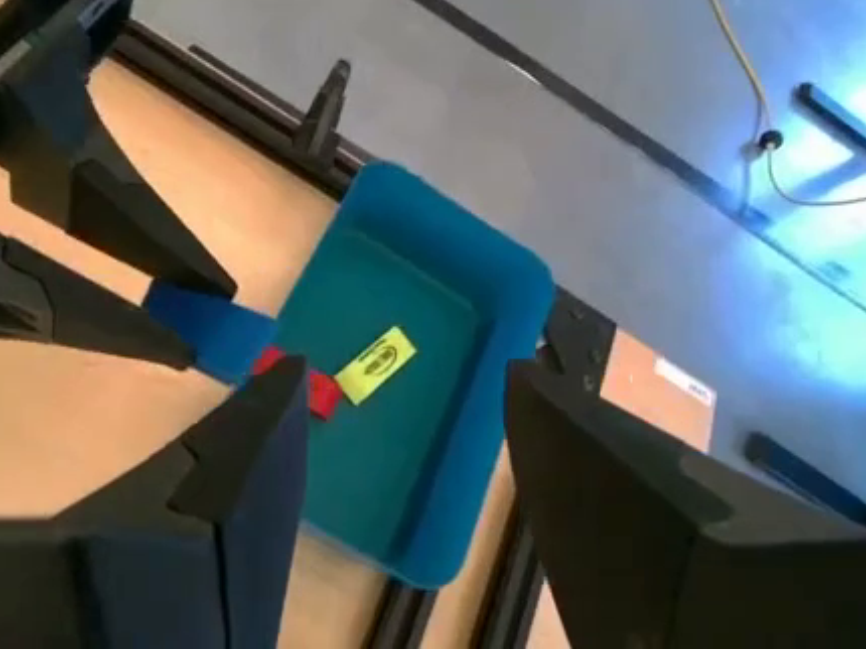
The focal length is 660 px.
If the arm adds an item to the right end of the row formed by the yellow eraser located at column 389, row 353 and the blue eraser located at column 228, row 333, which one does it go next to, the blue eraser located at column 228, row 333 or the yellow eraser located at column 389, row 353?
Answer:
the yellow eraser
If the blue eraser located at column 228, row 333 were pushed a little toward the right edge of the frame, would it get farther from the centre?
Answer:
no
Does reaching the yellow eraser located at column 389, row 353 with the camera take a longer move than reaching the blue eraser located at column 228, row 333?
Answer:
yes
